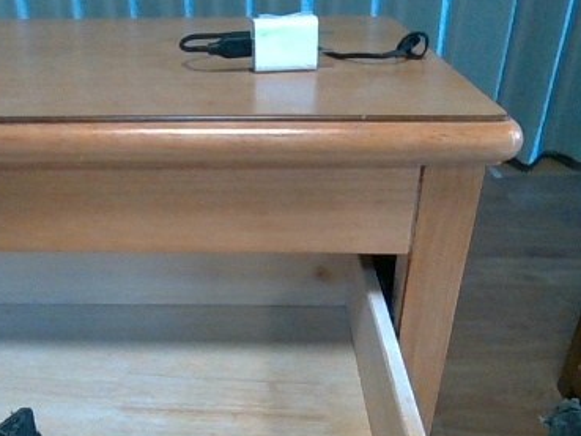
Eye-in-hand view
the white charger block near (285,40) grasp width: 4.6 centimeters
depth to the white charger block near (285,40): 44.5 centimeters
